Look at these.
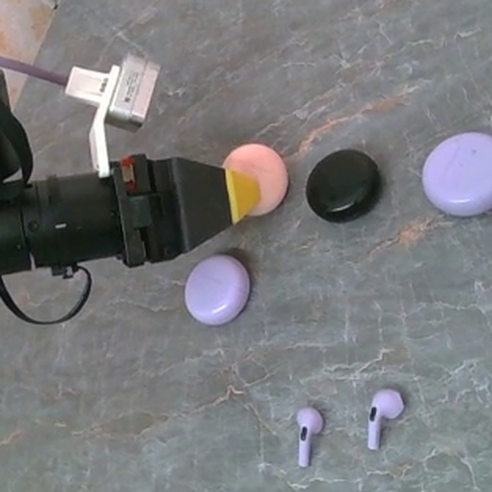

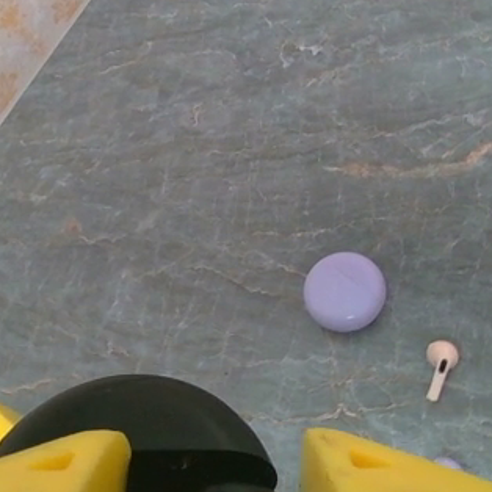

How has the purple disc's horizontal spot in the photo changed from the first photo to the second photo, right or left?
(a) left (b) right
(b) right

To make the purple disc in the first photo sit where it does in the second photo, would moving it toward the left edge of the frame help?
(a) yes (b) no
(b) no

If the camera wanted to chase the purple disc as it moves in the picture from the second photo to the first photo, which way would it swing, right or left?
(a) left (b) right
(a) left

